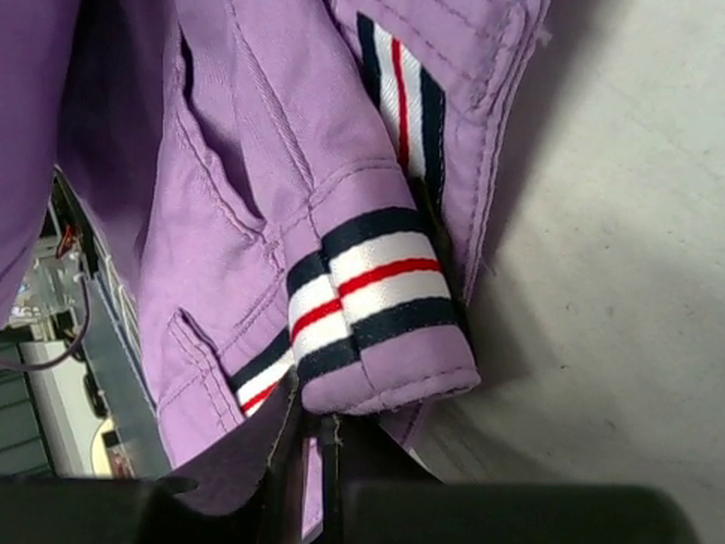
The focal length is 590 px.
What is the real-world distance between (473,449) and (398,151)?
0.06 m

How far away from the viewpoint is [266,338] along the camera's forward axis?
0.509ft

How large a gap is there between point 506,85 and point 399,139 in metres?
0.03

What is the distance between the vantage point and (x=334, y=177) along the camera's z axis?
4.25 inches

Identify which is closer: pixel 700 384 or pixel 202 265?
pixel 700 384

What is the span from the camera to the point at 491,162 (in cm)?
9.1

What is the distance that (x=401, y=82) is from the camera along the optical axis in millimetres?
101

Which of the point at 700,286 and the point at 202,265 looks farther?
the point at 202,265

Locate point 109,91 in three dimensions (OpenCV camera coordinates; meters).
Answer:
(-0.094, -0.067, 0.218)

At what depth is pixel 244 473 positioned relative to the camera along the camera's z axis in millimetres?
79

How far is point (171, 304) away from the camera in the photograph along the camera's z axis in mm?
190

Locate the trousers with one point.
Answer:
(241, 172)

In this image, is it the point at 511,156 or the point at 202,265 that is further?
the point at 202,265

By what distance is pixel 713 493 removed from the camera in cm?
7.6

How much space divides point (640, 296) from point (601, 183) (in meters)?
0.02

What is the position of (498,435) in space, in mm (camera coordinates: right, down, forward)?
(26, 31, 111)

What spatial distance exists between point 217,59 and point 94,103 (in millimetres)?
109

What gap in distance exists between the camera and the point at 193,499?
6.5 centimetres
